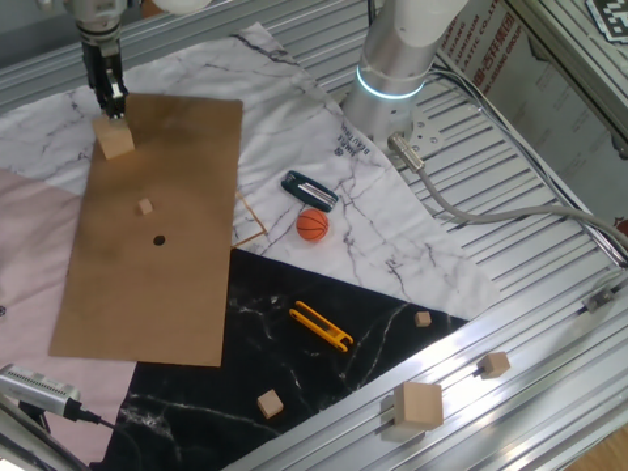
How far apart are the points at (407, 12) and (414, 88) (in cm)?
19.5
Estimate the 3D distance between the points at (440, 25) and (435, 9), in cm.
4.2
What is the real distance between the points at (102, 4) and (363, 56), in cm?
45.8
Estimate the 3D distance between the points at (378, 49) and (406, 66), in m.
0.054
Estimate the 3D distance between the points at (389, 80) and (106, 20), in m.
0.484
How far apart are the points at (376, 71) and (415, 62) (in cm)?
6.9
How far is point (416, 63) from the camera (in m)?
1.010
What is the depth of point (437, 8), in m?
0.904
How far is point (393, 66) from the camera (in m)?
1.017
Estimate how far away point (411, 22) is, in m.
0.923
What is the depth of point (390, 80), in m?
1.045
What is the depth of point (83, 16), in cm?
89.8
